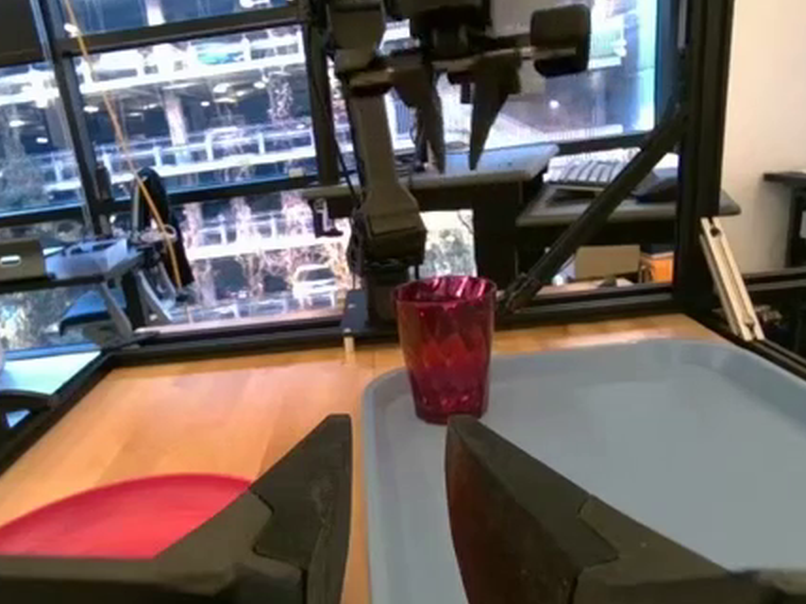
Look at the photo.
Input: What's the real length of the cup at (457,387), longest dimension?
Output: 0.136 m
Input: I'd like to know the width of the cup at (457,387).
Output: 0.074 m
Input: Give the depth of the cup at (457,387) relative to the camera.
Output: 0.529 m
